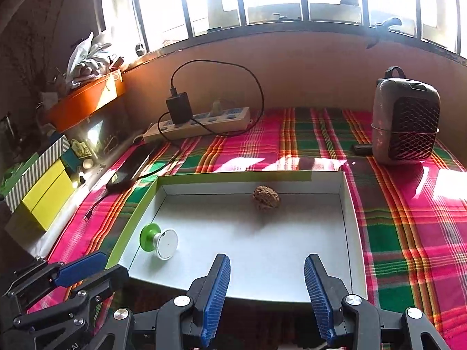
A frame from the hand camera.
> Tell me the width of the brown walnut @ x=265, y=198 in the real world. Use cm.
2.4 cm
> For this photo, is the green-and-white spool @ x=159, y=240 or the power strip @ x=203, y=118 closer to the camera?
the green-and-white spool
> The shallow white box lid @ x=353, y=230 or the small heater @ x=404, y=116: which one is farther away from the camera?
the small heater
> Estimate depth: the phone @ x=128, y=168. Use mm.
346 mm
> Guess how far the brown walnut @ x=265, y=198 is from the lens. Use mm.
224 mm
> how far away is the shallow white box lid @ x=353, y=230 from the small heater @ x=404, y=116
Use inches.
7.0 in
